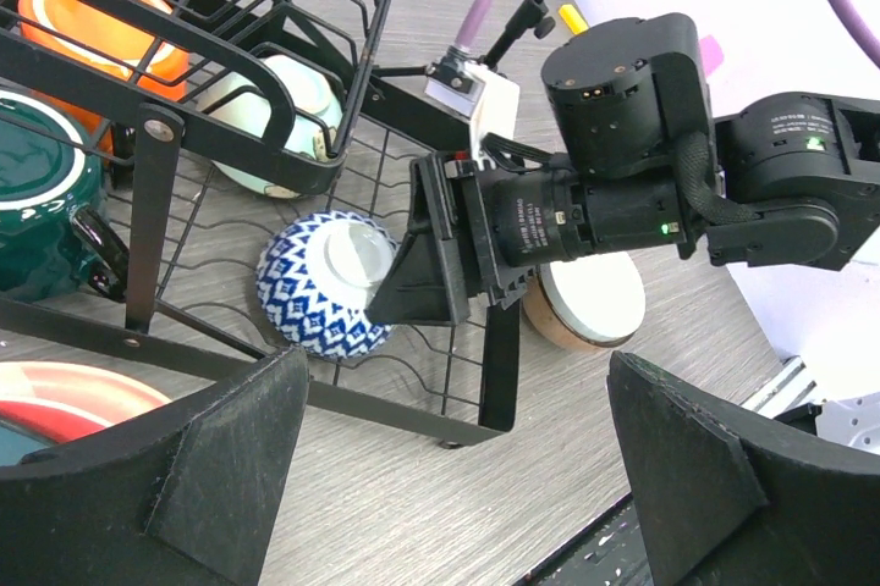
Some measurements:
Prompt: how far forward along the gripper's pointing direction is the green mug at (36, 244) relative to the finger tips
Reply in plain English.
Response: The green mug at (36, 244): 4.3 in.

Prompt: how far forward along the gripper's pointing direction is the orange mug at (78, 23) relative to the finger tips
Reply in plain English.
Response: The orange mug at (78, 23): 8.9 in.

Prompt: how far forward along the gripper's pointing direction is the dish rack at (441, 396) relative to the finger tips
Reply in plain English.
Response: The dish rack at (441, 396): 5.1 in.

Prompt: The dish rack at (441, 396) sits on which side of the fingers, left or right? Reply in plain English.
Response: The answer is left.

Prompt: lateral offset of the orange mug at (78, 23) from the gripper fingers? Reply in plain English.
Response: Close to 8.5 in to the left.

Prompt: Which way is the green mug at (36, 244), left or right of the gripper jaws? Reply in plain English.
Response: Left, that's it.

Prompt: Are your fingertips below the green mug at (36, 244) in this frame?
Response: Yes.

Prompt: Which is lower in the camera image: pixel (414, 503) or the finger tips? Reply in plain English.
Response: In the camera image, pixel (414, 503) appears lower than the finger tips.

